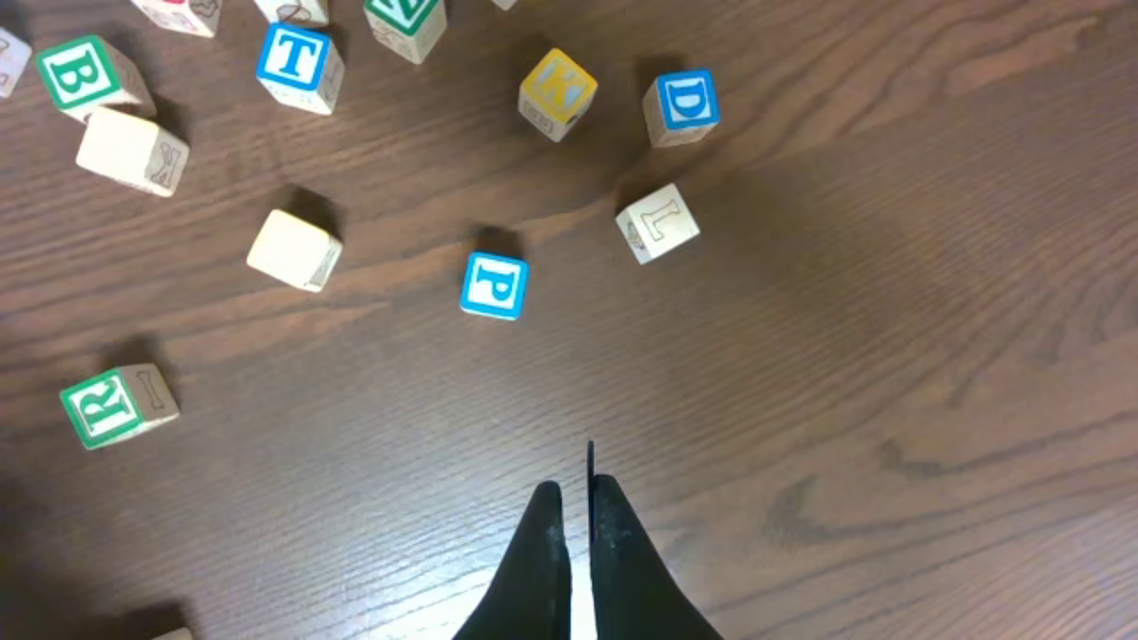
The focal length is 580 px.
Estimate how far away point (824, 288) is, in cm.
35.0
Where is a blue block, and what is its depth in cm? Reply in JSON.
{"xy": [495, 274], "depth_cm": 29.3}
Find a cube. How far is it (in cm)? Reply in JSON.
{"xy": [93, 79], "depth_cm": 27.3}
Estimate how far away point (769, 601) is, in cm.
33.5
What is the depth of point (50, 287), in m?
0.294
